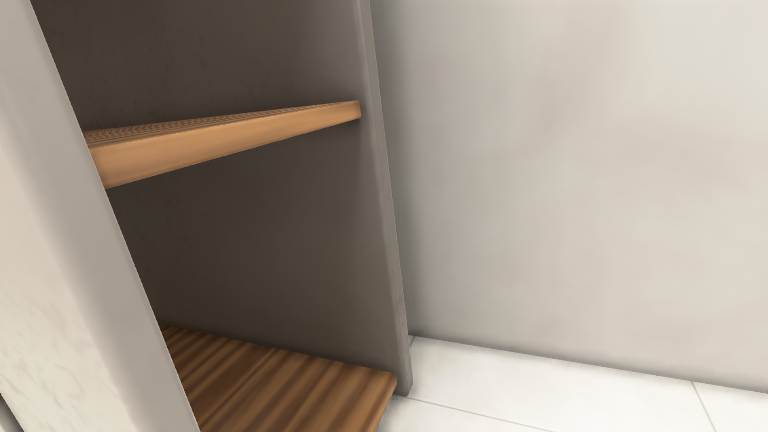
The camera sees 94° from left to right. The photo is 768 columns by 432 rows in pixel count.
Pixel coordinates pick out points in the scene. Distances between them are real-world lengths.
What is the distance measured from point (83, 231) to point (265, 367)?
704 mm

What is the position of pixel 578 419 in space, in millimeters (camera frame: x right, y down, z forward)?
(375, 392, 692)

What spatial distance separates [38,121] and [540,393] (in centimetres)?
87.5

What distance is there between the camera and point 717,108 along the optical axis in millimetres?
573

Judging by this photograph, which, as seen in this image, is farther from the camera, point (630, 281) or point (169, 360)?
point (630, 281)

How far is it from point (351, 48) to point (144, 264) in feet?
2.739

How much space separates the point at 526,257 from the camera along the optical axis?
0.780 meters

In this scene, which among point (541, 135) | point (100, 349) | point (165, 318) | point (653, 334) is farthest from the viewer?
point (165, 318)

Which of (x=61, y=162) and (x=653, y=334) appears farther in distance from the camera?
(x=653, y=334)

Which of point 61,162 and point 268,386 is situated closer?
point 61,162

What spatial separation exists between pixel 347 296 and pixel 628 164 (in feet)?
1.917

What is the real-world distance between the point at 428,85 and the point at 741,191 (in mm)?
569

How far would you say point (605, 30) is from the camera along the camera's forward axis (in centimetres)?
59.1

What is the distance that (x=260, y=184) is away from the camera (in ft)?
2.364

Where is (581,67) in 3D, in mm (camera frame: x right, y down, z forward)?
(342, -257, 622)

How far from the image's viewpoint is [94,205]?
0.228 m

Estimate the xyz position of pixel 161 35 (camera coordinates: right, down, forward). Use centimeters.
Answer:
(-42.2, -34.2, 68.1)

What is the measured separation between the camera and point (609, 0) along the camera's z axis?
22.68 inches

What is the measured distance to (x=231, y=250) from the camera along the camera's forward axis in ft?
2.705

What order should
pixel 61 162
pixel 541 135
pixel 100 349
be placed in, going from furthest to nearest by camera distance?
1. pixel 541 135
2. pixel 100 349
3. pixel 61 162

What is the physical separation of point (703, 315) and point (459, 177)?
0.534 m

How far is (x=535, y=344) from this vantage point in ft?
2.779

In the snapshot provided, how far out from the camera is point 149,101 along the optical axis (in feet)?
2.474
